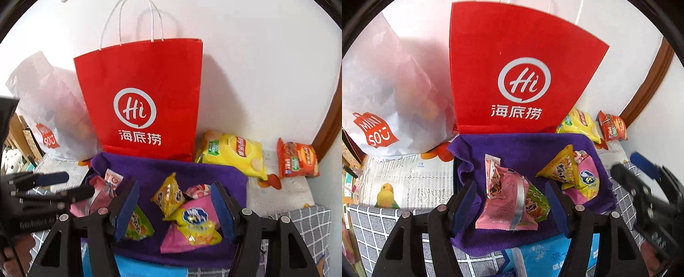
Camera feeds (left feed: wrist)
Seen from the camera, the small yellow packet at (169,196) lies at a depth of 20 centimetres.
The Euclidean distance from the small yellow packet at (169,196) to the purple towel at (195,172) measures 11 centimetres.
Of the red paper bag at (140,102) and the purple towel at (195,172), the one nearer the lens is the red paper bag.
